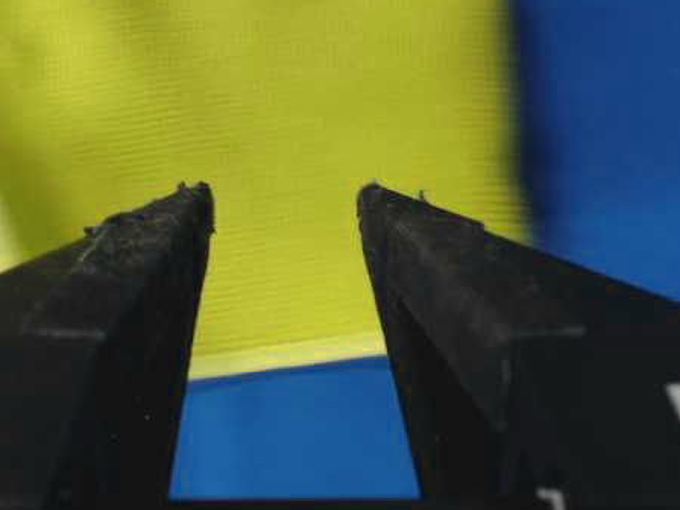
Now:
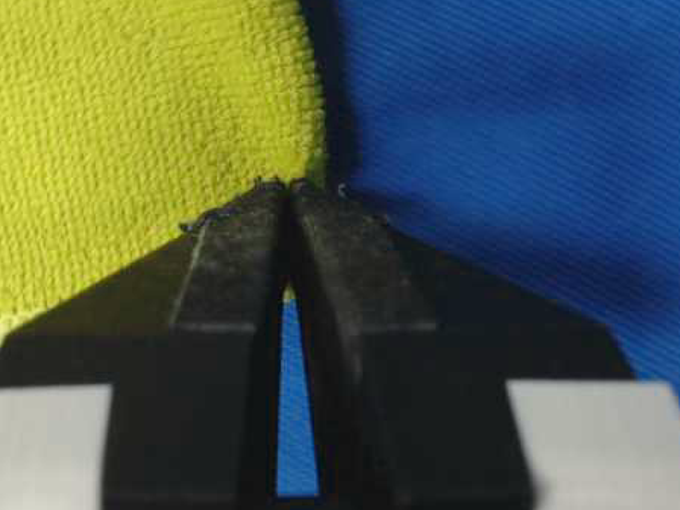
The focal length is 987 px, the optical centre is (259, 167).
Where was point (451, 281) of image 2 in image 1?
on the gripper
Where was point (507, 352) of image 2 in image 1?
on the gripper
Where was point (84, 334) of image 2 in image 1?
on the gripper
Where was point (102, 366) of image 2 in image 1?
on the gripper
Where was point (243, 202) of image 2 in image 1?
on the gripper
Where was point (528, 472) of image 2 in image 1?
on the gripper
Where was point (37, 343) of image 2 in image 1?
on the gripper
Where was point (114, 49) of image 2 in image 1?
moved
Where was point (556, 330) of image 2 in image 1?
on the gripper
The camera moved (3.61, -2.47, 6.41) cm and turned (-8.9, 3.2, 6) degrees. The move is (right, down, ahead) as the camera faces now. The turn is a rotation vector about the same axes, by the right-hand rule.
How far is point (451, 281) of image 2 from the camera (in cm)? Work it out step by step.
Same point in image 1: it moves with the camera, so can't triangulate
Depth ≈ 10.2 cm
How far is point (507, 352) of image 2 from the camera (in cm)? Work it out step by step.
Same point in image 1: it moves with the camera, so can't triangulate
Depth ≈ 8.2 cm
